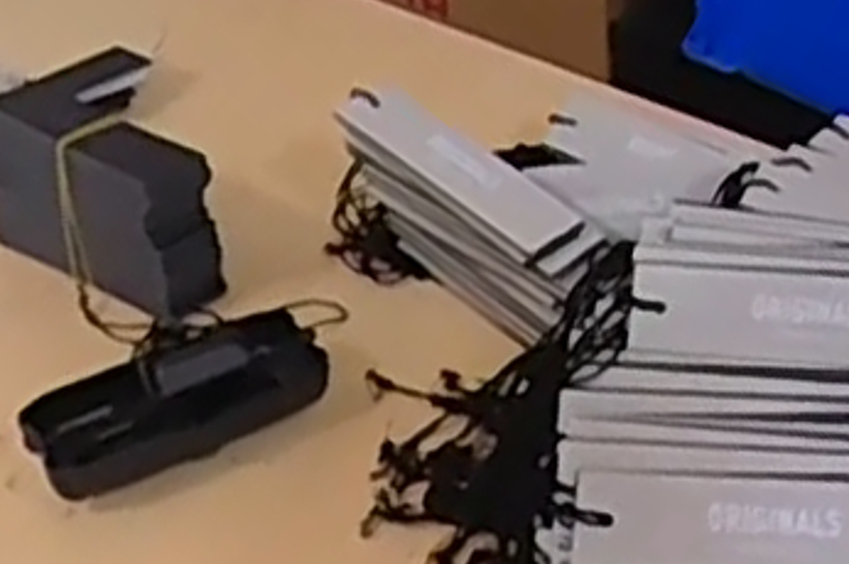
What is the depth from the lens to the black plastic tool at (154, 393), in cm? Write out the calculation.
Opposite edges: (39, 461), (312, 329)
Actual size across the view: about 11.7 cm
Size in pixels = sqrt((312 - 39)^2 + (461 - 329)^2) = 303 px
Focal length: about 1460 px
Depth = focal length * actual size / size in pixels = 1460 * 11.7 / 303 = 56.4 cm
